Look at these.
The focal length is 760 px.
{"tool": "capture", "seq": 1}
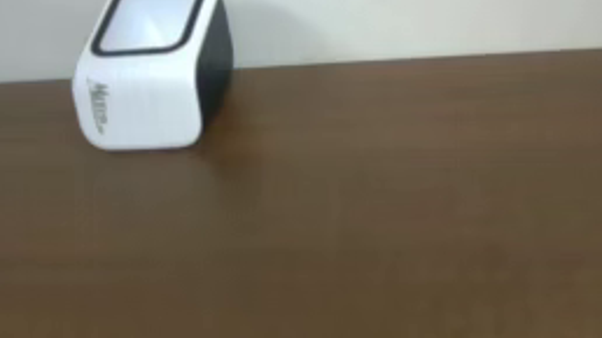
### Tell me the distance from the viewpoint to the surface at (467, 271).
37.6cm

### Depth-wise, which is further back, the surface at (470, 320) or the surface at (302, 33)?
the surface at (302, 33)

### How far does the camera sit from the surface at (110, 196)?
50.5cm

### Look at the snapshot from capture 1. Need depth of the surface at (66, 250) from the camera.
46.1cm

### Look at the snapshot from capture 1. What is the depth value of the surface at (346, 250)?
41.1cm

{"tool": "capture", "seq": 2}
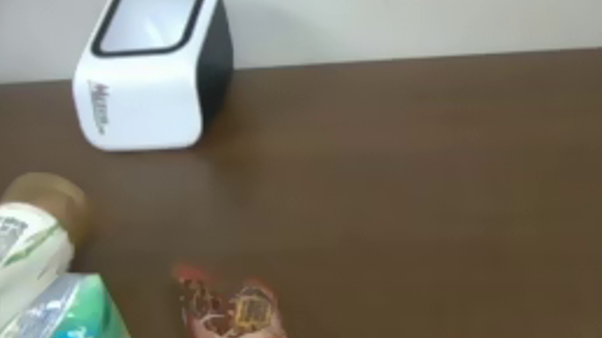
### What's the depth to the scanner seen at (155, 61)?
53.2cm

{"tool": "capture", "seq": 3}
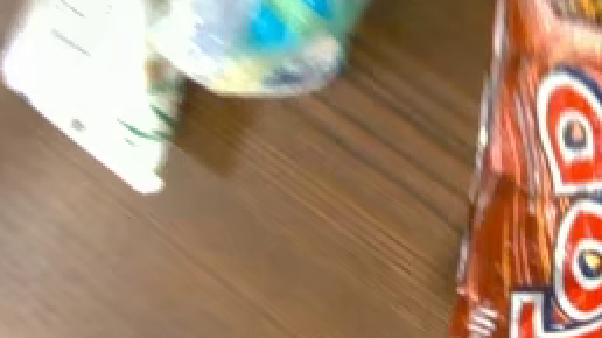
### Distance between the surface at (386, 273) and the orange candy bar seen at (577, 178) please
7.6cm

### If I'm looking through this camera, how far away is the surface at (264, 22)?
19.4cm

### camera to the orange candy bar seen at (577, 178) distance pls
18.7cm

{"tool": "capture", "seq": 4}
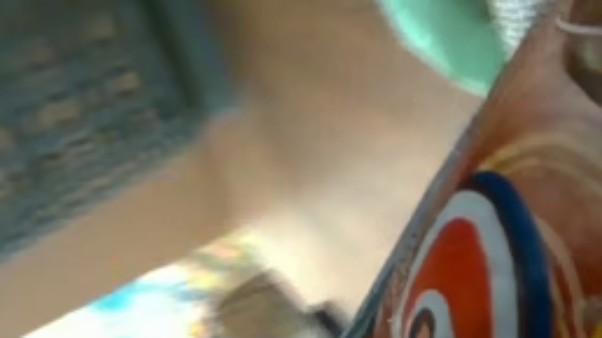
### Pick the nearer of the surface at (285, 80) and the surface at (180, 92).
the surface at (285, 80)

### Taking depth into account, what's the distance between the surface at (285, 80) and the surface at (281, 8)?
6.1cm

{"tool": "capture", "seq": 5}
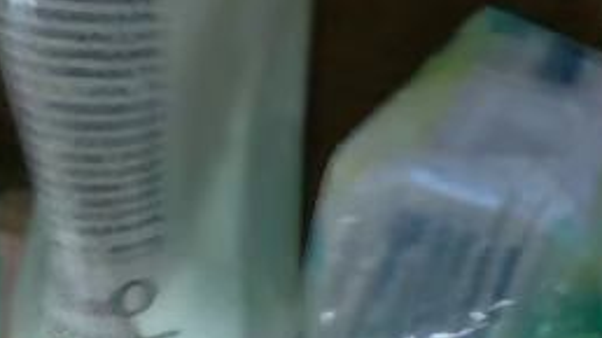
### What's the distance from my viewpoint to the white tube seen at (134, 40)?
7.7cm

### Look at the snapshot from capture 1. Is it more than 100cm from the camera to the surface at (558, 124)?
no

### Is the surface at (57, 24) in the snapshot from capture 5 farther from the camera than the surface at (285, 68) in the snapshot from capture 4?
no

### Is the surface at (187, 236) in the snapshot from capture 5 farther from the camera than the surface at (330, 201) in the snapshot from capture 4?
no

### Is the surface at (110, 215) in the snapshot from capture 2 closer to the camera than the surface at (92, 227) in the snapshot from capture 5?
no

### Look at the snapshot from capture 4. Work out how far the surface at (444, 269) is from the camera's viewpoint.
7.6cm

